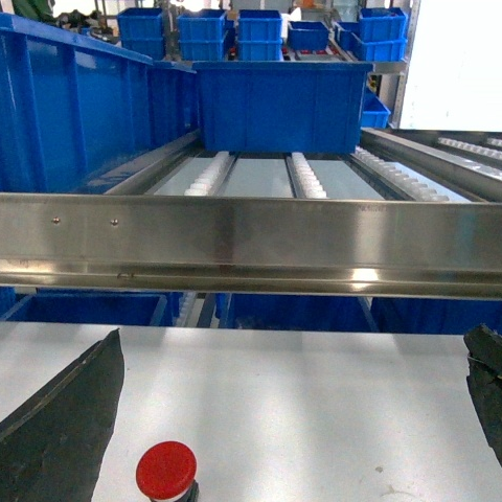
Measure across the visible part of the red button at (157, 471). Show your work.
Physical span ≈ 3.6 cm
Endpoints: (136, 471), (196, 471)
Span in the image = 196 - 136 = 60 px
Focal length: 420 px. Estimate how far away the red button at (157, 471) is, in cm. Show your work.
Depth = focal length × physical span / span in the image = 420 × 3.6 / 60 = 25.2 cm
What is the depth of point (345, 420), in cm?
38.6
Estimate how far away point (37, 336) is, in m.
0.477
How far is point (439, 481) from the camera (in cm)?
33.4
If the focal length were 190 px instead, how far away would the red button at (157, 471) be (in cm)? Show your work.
Depth = focal length × physical span / span in the image = 190 × 3.6 / 60 = 11.4 cm
